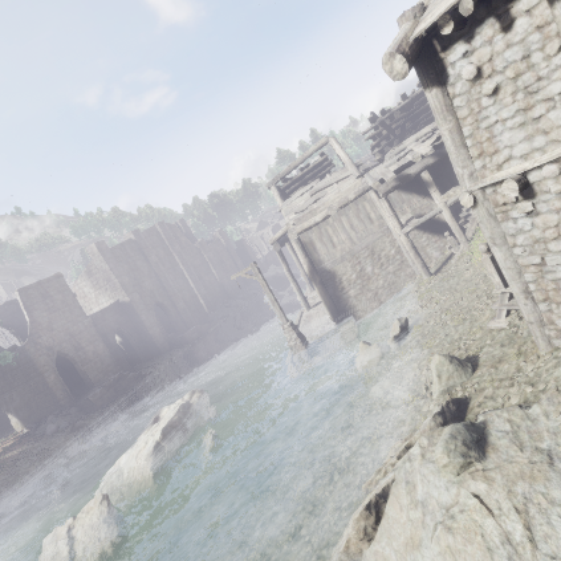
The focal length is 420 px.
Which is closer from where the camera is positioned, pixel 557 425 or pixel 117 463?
pixel 557 425

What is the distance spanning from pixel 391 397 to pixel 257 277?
10936 millimetres

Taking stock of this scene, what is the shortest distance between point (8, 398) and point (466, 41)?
40761mm

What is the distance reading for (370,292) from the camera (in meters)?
22.8

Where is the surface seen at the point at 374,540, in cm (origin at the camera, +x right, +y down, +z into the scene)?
(157, 418, 723)

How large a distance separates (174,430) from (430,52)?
59.6 feet

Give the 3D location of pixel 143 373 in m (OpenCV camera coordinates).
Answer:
(-11.55, 7.78, 39.05)

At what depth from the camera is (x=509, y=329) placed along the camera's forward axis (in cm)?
1004

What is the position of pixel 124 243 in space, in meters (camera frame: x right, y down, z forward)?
(-16.14, -4.13, 46.14)

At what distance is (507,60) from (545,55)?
613 mm

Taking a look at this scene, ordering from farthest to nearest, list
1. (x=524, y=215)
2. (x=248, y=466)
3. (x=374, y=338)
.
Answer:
(x=374, y=338) → (x=248, y=466) → (x=524, y=215)

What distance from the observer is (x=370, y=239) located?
72.8 feet

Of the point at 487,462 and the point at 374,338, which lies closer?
the point at 487,462

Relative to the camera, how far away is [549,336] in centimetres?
791

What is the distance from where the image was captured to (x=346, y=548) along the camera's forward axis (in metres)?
7.49

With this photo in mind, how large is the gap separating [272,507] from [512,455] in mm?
7357

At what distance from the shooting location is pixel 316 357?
21328 mm

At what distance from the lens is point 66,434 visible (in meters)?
31.6

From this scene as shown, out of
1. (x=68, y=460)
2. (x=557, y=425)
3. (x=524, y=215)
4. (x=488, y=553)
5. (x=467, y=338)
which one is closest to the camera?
(x=488, y=553)

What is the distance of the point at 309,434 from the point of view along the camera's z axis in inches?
564

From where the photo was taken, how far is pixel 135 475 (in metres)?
18.7

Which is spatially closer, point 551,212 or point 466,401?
point 551,212

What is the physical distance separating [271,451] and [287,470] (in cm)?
209
